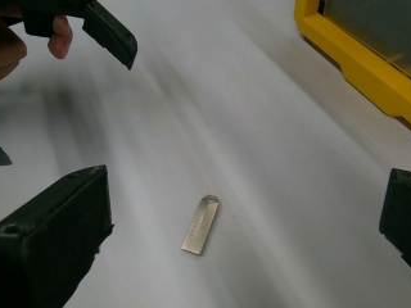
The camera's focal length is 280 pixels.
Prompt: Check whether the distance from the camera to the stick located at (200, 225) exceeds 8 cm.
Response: yep

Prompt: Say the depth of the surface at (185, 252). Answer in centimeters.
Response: 17.3 cm

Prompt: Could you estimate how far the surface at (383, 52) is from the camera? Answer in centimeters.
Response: 20.3 cm

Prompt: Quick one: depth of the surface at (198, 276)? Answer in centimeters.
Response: 16.4 cm

